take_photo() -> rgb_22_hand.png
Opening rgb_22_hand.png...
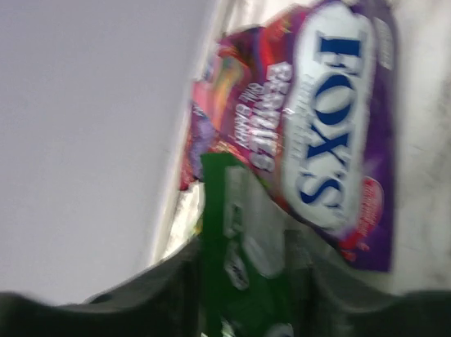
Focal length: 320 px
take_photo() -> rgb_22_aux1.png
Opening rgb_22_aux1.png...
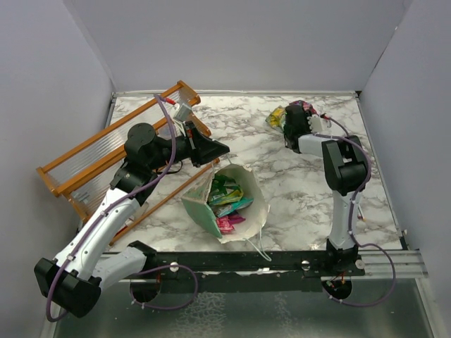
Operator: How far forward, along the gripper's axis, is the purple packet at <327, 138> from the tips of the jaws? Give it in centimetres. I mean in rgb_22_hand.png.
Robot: approximately 2.4 centimeters
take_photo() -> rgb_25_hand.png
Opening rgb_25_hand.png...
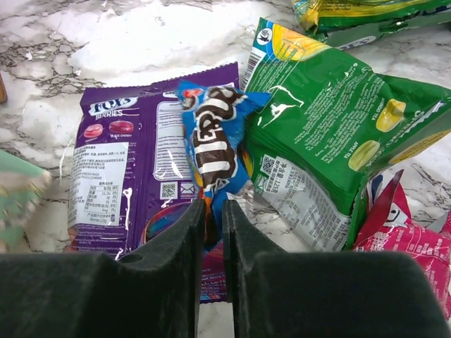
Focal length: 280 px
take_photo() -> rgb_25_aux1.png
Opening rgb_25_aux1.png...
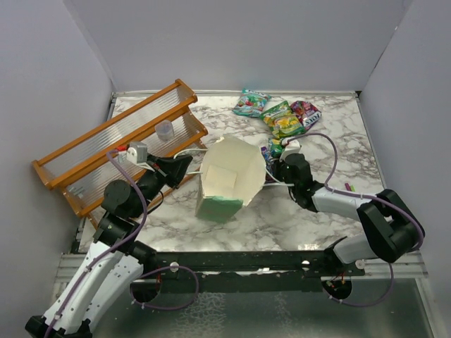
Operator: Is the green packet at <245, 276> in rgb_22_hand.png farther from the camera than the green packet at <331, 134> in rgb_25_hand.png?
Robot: no
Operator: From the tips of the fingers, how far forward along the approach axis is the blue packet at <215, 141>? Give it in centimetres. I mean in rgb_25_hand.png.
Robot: approximately 3.2 centimeters
